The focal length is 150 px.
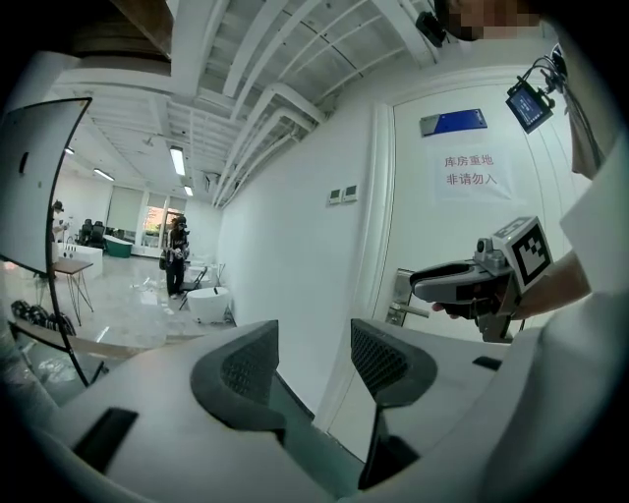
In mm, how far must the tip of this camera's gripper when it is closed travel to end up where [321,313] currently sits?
741

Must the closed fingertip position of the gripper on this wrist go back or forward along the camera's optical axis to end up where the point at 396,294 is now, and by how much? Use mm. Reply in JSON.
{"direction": "forward", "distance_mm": 401}

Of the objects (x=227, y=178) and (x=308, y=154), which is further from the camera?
(x=227, y=178)

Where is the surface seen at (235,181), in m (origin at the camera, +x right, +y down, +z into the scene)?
(-1.572, -1.385, 2.640)

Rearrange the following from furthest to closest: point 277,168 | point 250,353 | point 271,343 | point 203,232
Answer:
point 203,232 > point 277,168 > point 271,343 > point 250,353

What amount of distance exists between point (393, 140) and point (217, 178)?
3.613 m

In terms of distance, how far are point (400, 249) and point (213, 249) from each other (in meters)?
5.342

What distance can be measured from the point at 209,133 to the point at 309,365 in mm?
2797

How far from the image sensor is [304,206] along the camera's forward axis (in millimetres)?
1049

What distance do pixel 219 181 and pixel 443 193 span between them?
3.349m

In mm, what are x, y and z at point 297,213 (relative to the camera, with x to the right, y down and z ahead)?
(-124, -276, 1107)

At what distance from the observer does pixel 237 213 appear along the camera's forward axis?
2.896 meters

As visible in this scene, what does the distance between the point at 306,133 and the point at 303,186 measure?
620mm

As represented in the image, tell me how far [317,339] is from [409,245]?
686 mm

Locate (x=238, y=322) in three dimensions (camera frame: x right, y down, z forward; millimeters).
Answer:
(-1149, 1114, 2001)

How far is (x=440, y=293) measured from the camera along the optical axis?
0.473ft

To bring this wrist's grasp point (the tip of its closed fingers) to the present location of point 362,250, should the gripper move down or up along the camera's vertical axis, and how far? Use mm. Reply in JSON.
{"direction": "up", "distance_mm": 53}

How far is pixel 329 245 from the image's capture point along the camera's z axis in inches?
31.89

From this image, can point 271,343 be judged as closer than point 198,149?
Yes

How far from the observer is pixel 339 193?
0.795 meters

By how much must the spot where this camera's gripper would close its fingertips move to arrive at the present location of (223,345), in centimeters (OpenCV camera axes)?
(-5.0, -0.9, -5.4)

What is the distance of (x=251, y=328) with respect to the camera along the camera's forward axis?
0.079 metres

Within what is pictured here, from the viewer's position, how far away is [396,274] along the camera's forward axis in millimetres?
526

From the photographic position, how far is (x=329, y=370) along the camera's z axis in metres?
0.674

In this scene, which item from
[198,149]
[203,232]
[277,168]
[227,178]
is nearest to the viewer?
[277,168]

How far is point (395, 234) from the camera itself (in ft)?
1.810

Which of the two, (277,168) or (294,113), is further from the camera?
(277,168)
